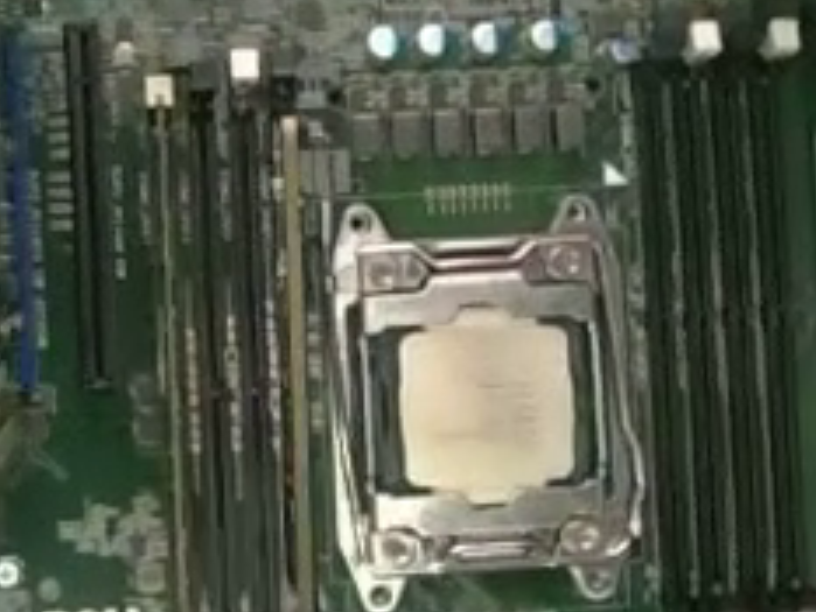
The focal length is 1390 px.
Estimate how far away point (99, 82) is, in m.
0.344
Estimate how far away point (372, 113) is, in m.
0.347
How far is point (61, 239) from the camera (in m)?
0.347
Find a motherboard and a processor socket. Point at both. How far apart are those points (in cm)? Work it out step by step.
Motherboard: at (110, 278), depth ≈ 34.7 cm
Processor socket: at (485, 442), depth ≈ 34.4 cm
Gap across the image ≈ 10.2 cm
Depth gap = 34.7 - 34.4 = 0.3 cm
Distance = √(gap across the image² + depth gap²) = √(10.2² + 0.3²) = 10.2 cm
